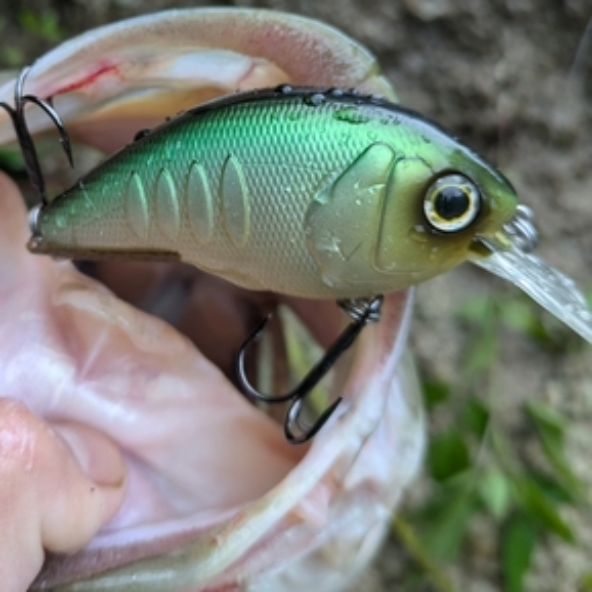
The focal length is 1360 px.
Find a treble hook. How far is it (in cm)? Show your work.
Position in the image: (316, 371)
Opposite edges: (273, 404), (377, 296)
Size in pixels = √((377 - 273)² + (404 - 296)²) = 150 px
True size ≈ 2.1 cm
Distance = focal length × true size / size in pixels = 1360 × 2.1 / 150 = 19.0 cm
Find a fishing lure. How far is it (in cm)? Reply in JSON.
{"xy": [281, 203], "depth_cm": 17.5}
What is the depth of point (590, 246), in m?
0.342
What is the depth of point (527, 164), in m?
0.344
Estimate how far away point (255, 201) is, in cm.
17.6
